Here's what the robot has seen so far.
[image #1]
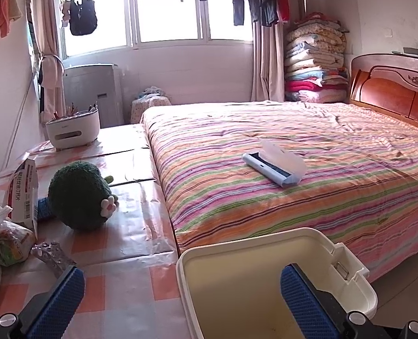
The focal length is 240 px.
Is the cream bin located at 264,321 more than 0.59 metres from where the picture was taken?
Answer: no
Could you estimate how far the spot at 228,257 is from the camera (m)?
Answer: 0.30
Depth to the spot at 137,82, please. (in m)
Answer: 2.54
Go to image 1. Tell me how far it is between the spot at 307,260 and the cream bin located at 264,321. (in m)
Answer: 0.13
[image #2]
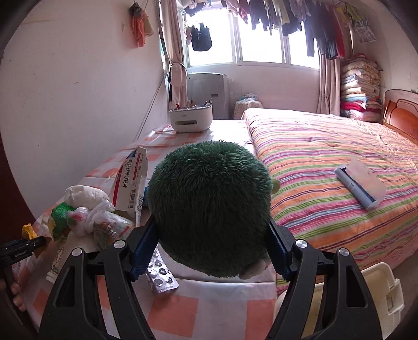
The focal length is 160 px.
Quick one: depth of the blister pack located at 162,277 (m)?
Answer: 0.17
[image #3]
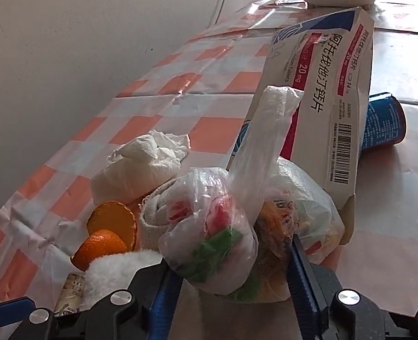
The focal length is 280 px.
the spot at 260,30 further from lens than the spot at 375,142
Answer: yes
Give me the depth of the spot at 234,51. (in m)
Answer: 0.44
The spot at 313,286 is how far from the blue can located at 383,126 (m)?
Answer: 0.13
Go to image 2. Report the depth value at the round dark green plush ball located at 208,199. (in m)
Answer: 0.08
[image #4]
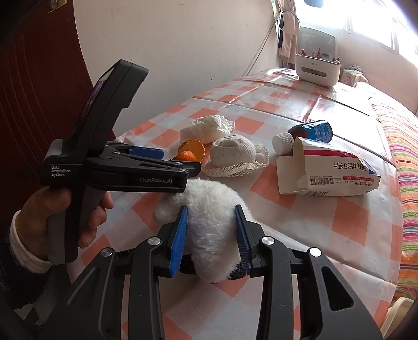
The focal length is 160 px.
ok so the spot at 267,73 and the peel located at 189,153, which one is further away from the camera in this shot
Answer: spot at 267,73
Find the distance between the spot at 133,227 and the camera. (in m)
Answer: 0.18
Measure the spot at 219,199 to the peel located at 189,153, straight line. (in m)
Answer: 0.11
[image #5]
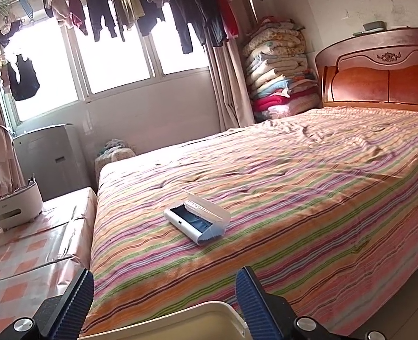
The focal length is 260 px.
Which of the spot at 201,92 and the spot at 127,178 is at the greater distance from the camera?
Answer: spot at 201,92
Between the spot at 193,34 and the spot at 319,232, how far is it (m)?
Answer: 2.66
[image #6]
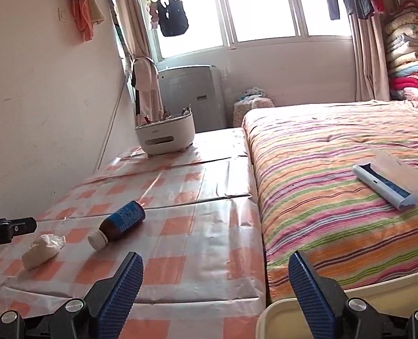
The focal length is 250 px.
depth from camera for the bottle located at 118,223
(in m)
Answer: 0.38
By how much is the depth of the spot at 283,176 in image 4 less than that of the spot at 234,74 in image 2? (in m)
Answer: 2.00
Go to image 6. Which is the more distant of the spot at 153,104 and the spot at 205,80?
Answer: spot at 205,80
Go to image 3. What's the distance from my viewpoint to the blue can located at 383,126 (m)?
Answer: 0.16
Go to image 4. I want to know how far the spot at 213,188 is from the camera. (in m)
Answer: 0.13
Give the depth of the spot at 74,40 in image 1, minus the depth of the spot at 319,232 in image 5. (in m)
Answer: 1.79
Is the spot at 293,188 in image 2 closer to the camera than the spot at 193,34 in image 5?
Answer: yes
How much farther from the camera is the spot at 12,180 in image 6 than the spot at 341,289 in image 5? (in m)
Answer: 0.20
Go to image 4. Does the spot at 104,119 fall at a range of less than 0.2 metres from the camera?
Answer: yes
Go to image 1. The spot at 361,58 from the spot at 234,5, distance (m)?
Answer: 1.43
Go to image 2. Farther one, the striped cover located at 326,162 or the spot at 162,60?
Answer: spot at 162,60
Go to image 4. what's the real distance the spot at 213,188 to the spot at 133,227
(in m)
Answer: 0.12
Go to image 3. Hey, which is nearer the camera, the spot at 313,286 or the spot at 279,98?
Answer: spot at 313,286
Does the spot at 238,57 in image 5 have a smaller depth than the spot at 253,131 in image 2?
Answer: no
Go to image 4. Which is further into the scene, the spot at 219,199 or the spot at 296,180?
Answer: spot at 296,180
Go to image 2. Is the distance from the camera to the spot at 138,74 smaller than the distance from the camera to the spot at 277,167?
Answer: no
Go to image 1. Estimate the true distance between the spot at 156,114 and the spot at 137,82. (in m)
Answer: 1.52
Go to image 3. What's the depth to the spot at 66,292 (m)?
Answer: 0.15
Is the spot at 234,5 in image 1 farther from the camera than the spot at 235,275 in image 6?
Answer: yes
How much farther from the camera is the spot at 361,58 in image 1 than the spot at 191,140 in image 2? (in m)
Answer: 1.33
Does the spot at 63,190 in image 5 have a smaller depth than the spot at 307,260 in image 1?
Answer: no
